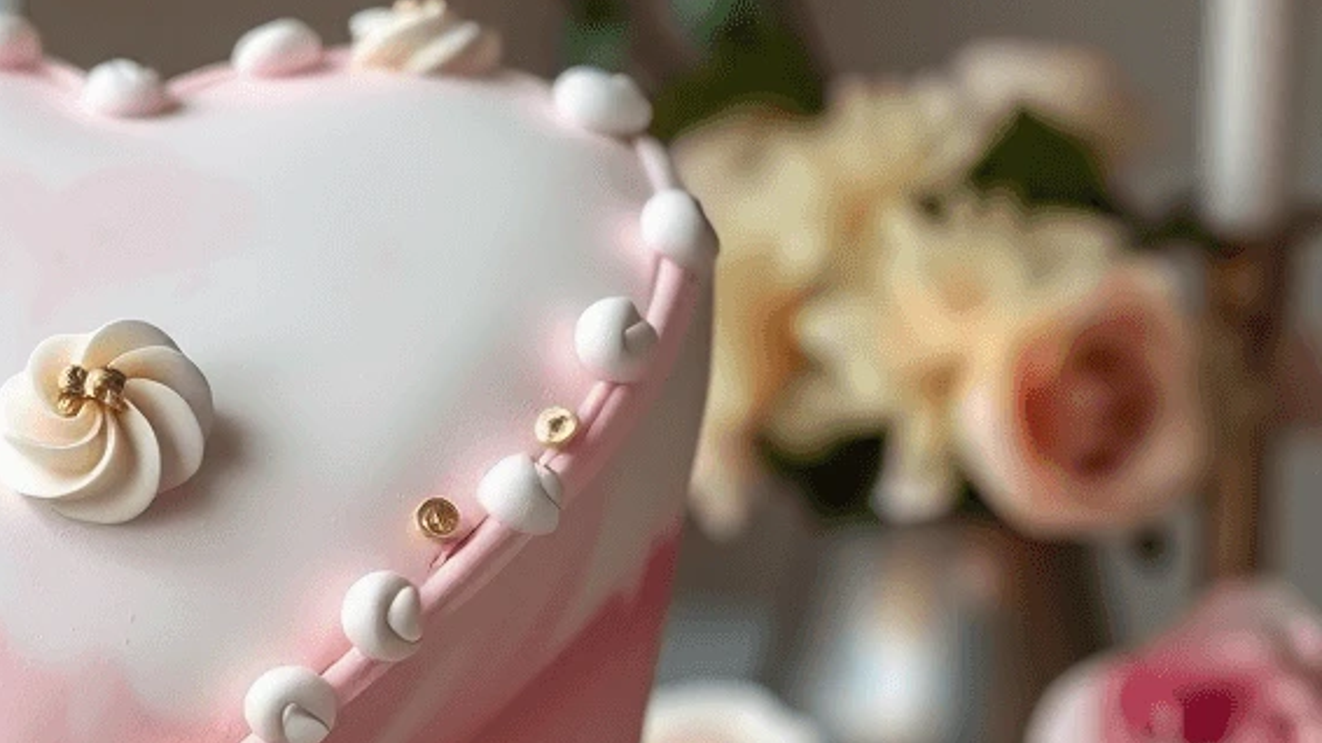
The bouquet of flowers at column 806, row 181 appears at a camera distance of 1.4 m.
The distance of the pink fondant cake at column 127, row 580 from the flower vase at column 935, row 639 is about 0.5 m.
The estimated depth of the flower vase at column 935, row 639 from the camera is 1.4 m.
